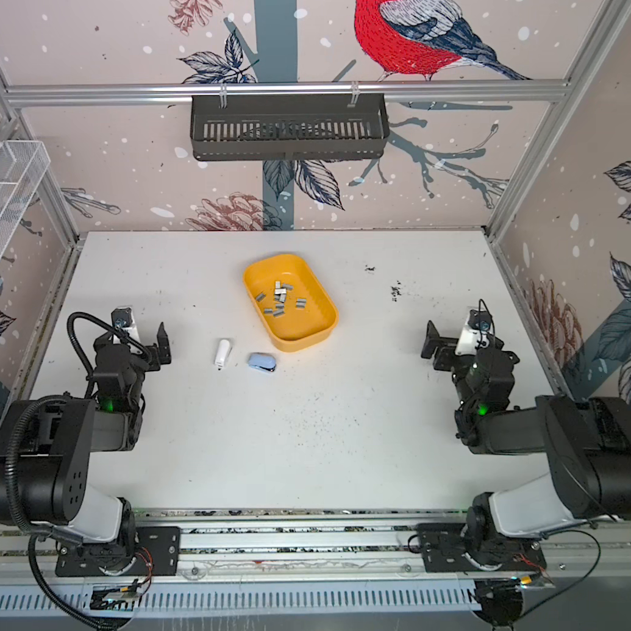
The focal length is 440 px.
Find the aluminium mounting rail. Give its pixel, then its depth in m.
(343, 561), 0.743 m
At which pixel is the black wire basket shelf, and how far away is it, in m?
(238, 130), 1.081 m
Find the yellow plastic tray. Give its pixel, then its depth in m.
(295, 309), 1.078 m
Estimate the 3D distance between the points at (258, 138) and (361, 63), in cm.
27.9
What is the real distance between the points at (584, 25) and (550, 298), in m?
0.568
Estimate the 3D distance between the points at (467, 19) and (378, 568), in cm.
101.7
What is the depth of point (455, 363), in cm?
81.8
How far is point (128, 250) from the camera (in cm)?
122.0
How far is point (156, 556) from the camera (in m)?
0.739
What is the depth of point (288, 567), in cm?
73.6
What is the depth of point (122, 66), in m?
0.918
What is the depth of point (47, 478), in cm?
44.8
